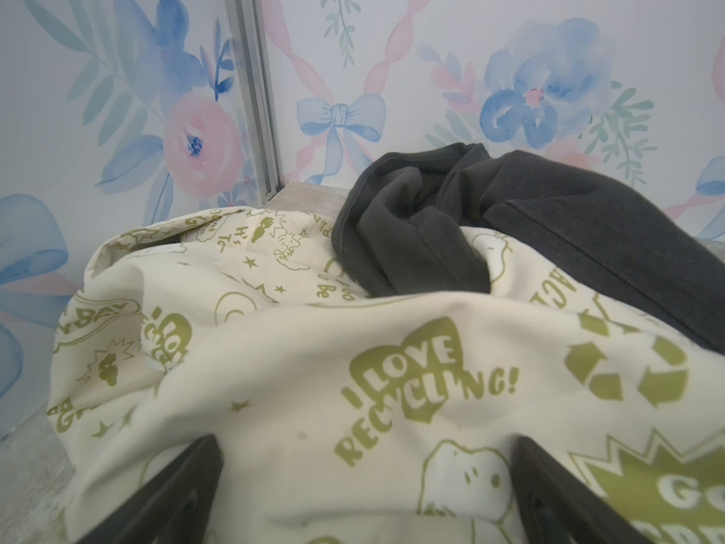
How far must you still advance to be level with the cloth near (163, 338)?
The cloth near (163, 338) is 2.3 inches ahead.
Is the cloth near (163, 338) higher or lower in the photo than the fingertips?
In the photo, the cloth near (163, 338) appears higher than the fingertips.
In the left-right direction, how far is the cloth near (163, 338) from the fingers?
Best guess: 3.7 inches to the left.
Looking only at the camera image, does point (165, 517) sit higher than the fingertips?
No.
